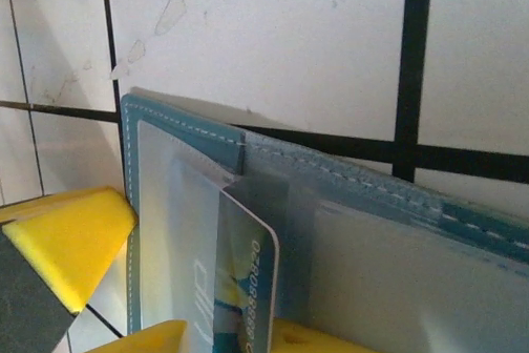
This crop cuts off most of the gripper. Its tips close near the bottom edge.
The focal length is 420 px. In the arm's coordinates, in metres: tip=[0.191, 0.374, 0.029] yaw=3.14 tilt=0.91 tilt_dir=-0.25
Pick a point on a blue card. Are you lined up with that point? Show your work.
Blue card: pixel (246, 290)
Spot straight below the gripper: (220, 341)
Error right in the image ≈ 0.009 m
Error up in the image ≈ 0.017 m
Image right, in the arm's axes = (cos(yaw), sin(yaw)) = (cos(3.14), sin(3.14)) = (-1.000, 0.002)
Image up, in the arm's axes = (-sin(yaw), cos(yaw)) = (-0.002, -1.000)
Move = error right × image right + error up × image up = 0.009 × (-1.000, 0.002) + 0.017 × (-0.002, -1.000) = (-0.009, -0.017) m
New position = tip + move = (0.191, 0.374) + (-0.009, -0.017) = (0.182, 0.357) m
Length of the move = √((-0.009)² + (-0.017)²) = 0.019 m
Lined up (within 0.02 m)? 0.019 < 0.02, so yes
